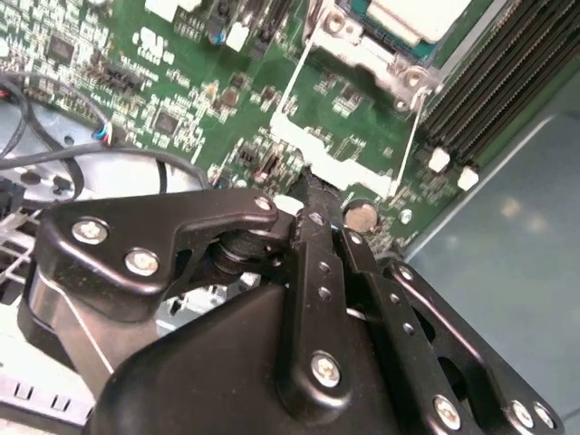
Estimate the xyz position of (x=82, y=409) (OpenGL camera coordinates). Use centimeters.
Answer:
(-11.0, -10.3, -19.0)

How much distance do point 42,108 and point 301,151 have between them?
14.9cm

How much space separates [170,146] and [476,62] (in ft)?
0.530

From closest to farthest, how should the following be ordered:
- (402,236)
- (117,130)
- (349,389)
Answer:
(349,389), (117,130), (402,236)

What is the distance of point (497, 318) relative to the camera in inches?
6.16

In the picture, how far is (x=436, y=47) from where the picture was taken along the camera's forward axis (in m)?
0.165

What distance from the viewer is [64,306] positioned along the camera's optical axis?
0.065 metres

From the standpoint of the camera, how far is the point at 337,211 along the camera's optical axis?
0.473 ft

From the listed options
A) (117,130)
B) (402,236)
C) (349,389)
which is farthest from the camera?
(402,236)

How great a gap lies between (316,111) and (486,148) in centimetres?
9.3

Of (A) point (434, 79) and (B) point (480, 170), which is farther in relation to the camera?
(B) point (480, 170)

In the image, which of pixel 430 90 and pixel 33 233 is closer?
pixel 430 90

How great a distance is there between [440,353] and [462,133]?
0.424 feet

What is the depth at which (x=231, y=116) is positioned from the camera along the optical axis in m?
0.189

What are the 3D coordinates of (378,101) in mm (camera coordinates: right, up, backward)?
(46, 58, -184)

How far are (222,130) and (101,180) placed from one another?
3.59 inches

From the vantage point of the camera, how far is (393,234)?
0.227 m

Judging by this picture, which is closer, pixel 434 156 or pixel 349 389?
pixel 349 389

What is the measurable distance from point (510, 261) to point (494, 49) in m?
0.099

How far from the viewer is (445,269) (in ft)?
0.644

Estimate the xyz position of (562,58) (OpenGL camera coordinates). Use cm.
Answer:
(13.1, 7.5, -17.0)

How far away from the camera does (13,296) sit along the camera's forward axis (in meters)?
0.167

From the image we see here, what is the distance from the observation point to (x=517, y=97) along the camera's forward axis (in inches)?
7.04
